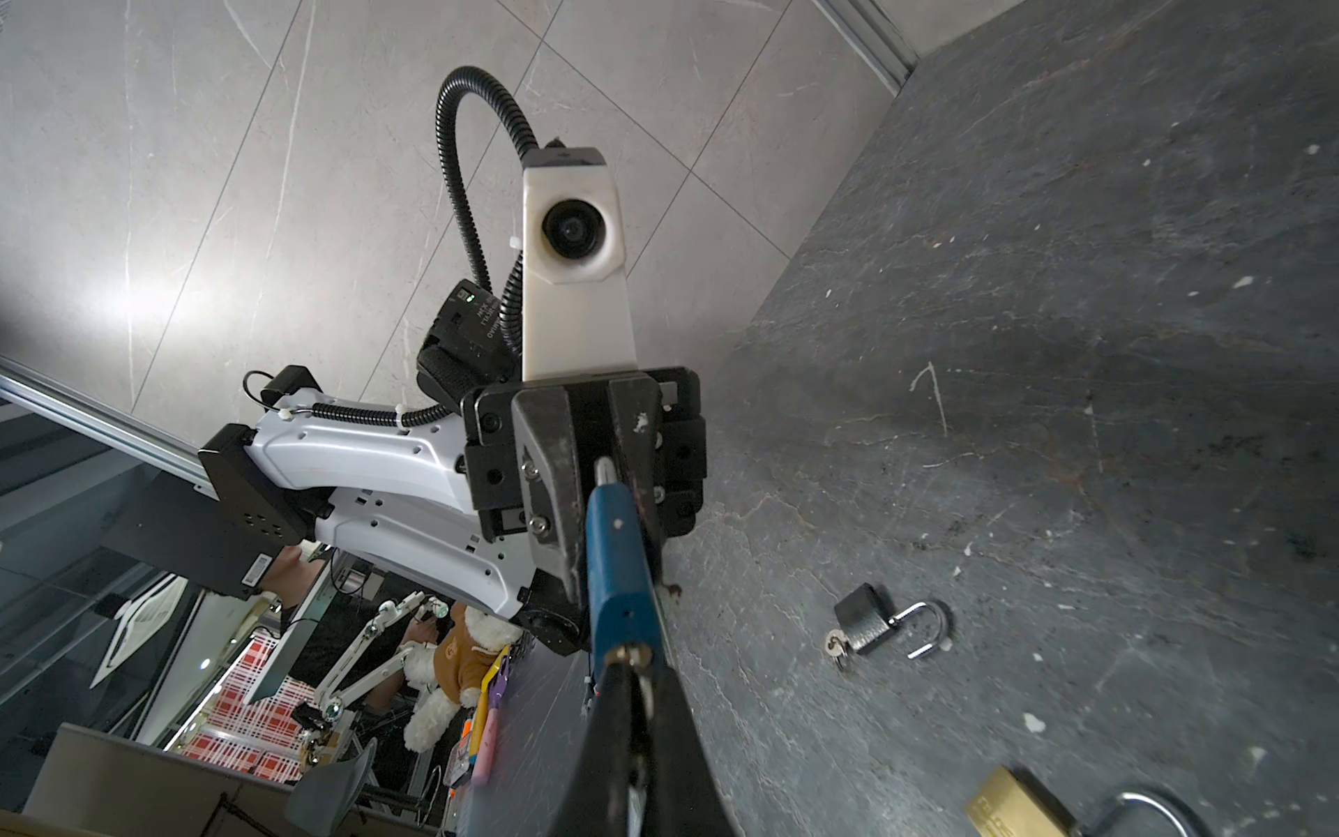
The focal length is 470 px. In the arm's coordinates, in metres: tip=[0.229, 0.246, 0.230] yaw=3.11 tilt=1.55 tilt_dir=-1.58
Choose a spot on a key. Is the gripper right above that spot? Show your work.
Key: at (632, 657)
Where the gripper would land: below the image
Offset right in the image: about 0.011 m
Offset up in the image: about -0.004 m
Image right, in the arm's axes = (cos(yaw), sin(yaw)) = (cos(3.11), sin(3.11)) = (-1.000, 0.032)
Image up, in the arm's axes = (-sin(yaw), cos(yaw)) = (-0.032, -1.000)
Move = offset right * image right + offset up * image up = 0.011 * (-1.000, 0.032) + (-0.004) * (-0.032, -1.000) = (-0.011, 0.004) m
Target = tip + move = (0.229, 0.246) + (-0.011, 0.004) = (0.218, 0.250) m
Distance to move = sqrt((-0.011)^2 + 0.004^2) = 0.012 m
Lined up (within 0.02 m)? 0.012 < 0.02, so yes
